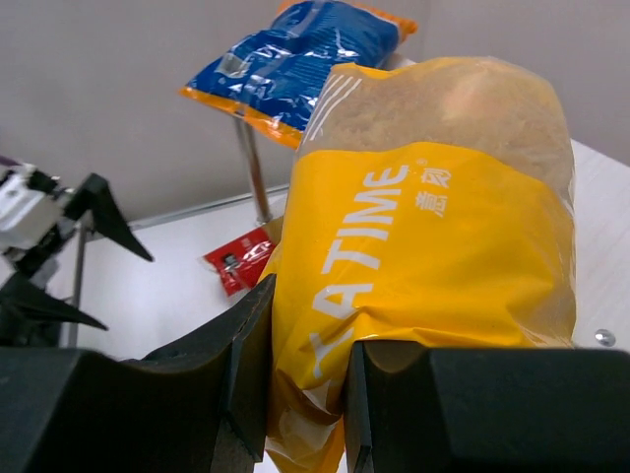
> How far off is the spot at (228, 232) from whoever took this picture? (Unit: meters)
approx. 0.779 m
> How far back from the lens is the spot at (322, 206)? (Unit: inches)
approx. 4.9 in
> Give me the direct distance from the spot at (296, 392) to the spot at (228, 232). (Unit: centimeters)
approx. 70.7 cm
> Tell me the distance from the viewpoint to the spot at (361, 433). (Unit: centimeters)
approx. 6.2 cm
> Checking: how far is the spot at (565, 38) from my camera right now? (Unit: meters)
approx. 0.441 m
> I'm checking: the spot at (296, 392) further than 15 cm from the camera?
no
